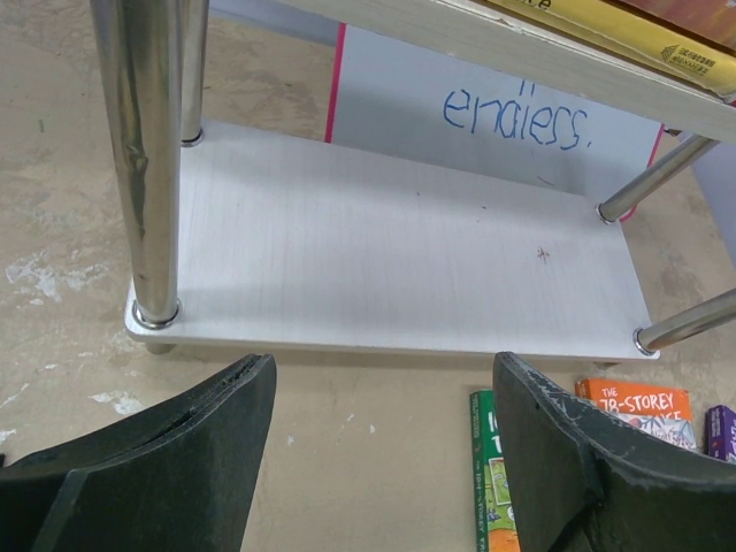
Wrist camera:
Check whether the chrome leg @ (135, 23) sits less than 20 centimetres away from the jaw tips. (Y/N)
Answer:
Y
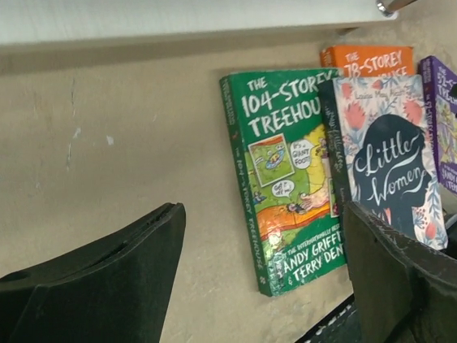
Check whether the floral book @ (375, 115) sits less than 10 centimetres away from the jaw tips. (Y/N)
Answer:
N
